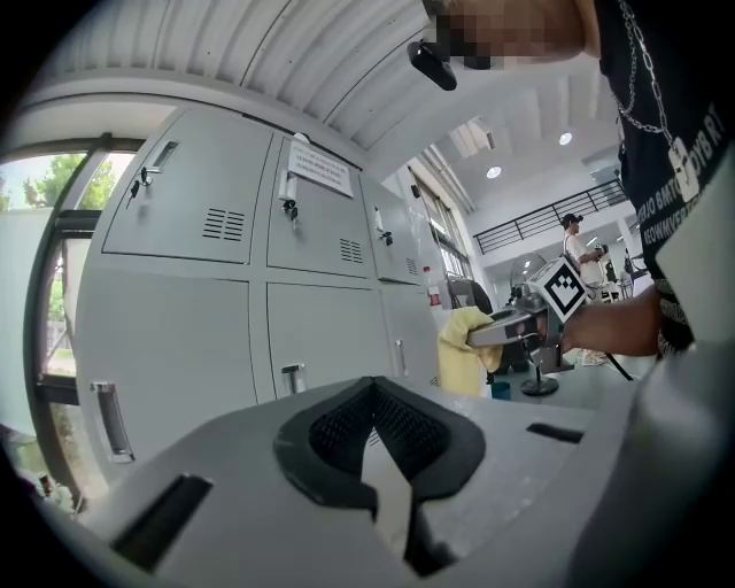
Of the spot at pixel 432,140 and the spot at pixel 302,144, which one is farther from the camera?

The spot at pixel 432,140.

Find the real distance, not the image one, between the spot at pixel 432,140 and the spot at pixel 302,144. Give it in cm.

Approximately 138.5 centimeters.

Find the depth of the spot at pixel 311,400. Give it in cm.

Approximately 7.7 centimeters.

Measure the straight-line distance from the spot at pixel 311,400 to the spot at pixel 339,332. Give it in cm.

Approximately 28.6 centimeters.

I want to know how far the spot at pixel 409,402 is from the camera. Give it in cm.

Approximately 7.6 centimeters.

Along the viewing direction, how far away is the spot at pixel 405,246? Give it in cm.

Approximately 66.2 centimeters.

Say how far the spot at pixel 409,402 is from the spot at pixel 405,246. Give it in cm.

Approximately 64.5 centimeters.

